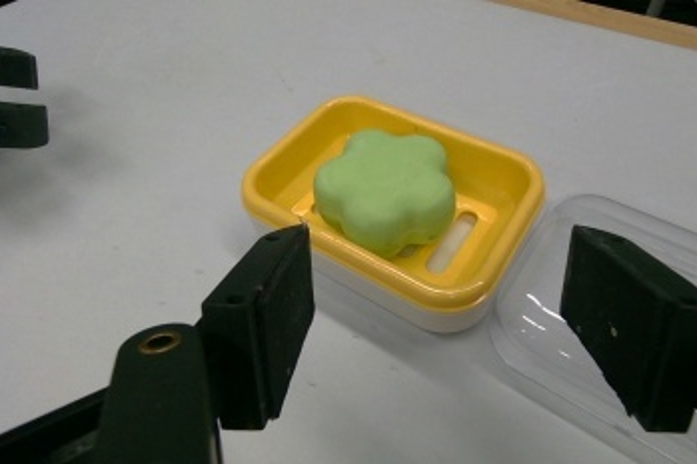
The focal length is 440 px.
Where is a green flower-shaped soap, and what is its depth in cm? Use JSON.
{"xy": [384, 189], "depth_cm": 18.6}
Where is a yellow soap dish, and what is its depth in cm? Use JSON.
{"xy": [286, 171], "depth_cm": 22.6}
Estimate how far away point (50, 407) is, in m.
0.184
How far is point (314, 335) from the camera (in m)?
0.197
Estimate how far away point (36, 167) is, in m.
0.275
